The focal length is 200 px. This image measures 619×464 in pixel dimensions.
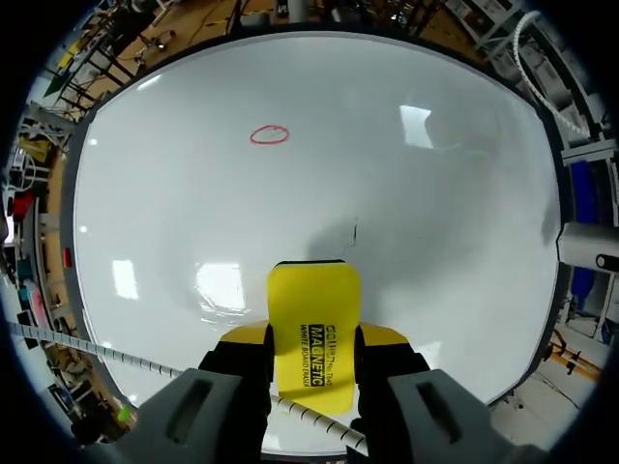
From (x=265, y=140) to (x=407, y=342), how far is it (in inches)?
6.79

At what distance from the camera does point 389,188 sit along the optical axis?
15.8cm

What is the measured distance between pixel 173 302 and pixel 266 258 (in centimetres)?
11.4

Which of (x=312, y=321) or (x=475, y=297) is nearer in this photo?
(x=312, y=321)

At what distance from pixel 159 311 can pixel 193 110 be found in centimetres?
21.7

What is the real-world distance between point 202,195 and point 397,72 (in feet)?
0.769

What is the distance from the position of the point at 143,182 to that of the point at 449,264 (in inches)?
12.76

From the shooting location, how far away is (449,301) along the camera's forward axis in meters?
0.162

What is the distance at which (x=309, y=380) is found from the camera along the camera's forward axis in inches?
3.57

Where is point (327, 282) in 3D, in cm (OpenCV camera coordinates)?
(0.6, 2.2, 9.3)

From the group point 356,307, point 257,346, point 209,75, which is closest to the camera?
point 257,346

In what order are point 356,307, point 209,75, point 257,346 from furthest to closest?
point 209,75, point 356,307, point 257,346

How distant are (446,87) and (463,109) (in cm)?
3.3

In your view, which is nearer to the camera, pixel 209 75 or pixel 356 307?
pixel 356 307

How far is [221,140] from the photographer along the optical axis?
0.156 m

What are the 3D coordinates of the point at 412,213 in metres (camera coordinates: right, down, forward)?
(0.083, -0.020, 0.159)

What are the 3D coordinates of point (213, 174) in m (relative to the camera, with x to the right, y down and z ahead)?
(-0.089, -0.054, 0.158)

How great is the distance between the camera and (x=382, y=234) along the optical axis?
0.523ft

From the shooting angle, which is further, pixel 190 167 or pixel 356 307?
pixel 190 167

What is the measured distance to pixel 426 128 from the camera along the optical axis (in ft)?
0.507

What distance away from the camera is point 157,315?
163 mm

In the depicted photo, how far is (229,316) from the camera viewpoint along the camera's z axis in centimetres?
16.3

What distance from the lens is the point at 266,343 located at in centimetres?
8.0
